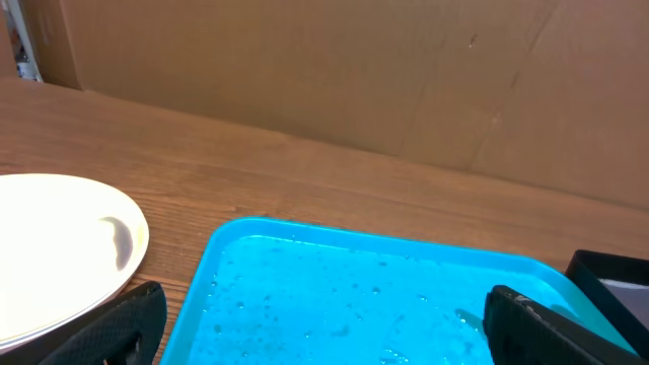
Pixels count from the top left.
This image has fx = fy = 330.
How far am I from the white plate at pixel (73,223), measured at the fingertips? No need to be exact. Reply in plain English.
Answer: Straight-line range from the fingertips to the white plate: 13 in.
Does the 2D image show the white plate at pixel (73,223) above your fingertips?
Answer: Yes.
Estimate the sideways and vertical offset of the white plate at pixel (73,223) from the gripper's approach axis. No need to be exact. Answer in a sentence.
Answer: To center the white plate at pixel (73,223) on the tool axis, the gripper moves 9 in to the left and 4 in down.
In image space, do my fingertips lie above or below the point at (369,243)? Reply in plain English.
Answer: In the photo, the fingertips are below the point at (369,243).
